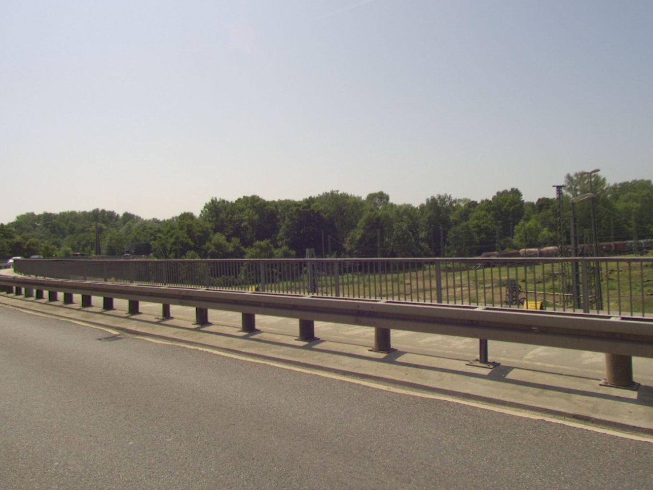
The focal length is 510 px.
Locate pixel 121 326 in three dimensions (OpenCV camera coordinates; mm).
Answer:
(-4117, 1597, 10005)

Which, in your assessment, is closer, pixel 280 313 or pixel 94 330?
pixel 280 313

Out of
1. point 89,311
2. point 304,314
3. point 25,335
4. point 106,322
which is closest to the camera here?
point 304,314

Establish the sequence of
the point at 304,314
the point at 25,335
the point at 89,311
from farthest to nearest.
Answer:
the point at 89,311 > the point at 25,335 > the point at 304,314

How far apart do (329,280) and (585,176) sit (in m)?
23.8

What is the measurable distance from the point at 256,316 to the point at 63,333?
5112 mm

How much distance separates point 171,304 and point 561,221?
189 ft

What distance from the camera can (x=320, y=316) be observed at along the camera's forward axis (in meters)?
6.78

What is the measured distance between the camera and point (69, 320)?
1163 centimetres

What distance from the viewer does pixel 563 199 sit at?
58.5 meters

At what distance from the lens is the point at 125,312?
1234cm

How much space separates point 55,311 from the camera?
1349cm

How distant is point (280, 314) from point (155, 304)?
3.38 metres

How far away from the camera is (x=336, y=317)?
6652mm

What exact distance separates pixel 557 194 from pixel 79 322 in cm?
5767

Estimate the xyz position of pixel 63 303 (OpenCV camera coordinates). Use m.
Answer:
(-8.20, 1.76, 15.52)

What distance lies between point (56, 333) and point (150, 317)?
6.10ft

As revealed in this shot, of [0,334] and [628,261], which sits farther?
[0,334]

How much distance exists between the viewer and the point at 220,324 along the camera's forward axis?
964cm

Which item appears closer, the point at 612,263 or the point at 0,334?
the point at 612,263

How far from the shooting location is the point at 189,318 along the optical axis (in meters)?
10.6

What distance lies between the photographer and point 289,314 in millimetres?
7190

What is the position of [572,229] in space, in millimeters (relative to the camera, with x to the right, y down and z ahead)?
(8126, -512, 17043)
